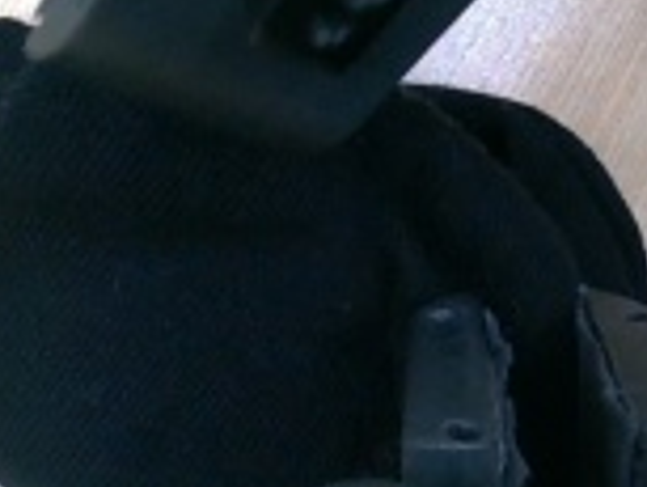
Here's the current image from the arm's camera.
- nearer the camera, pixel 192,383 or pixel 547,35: Pixel 192,383.
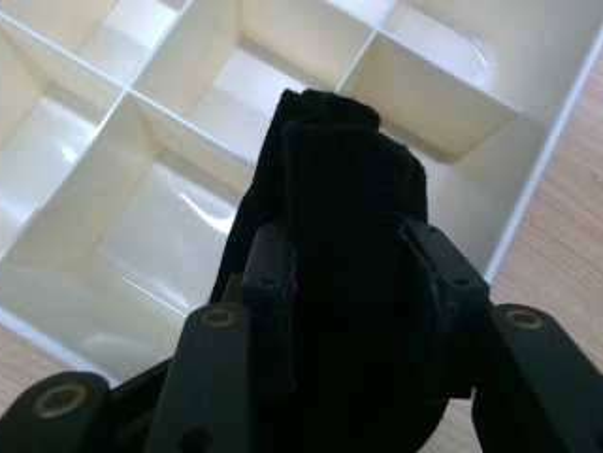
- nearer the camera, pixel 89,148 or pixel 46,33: Pixel 89,148.
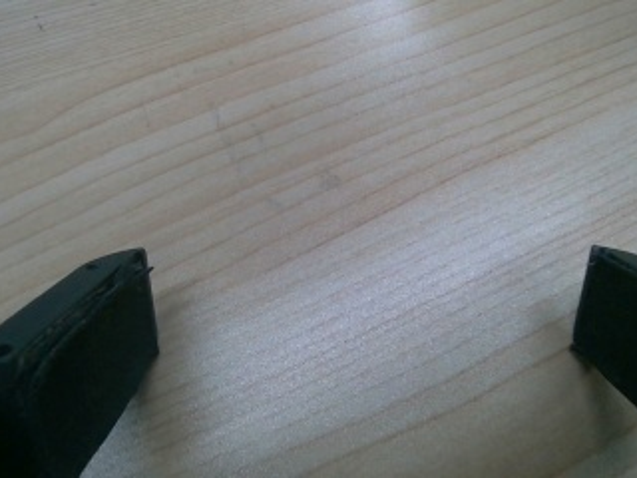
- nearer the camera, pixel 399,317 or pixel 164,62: Pixel 399,317.
